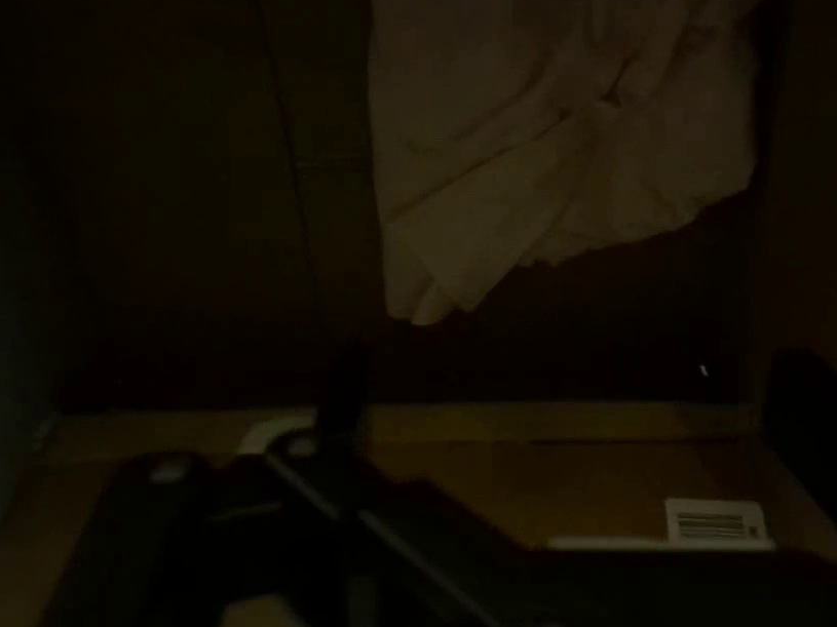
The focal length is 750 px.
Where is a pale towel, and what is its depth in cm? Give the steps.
Location: (560, 120)
Opposite edges: (371, 118), (754, 95)
Apparent size = √((754 - 371)² + (118 - 95)²) = 384 px
Physical size ≈ 21.7 cm
Distance = focal length · physical size / apparent size = 750 · 21.7 / 384 = 42.4 cm
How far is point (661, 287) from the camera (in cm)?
52.1
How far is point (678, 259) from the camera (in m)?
0.508
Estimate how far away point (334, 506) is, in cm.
9.9
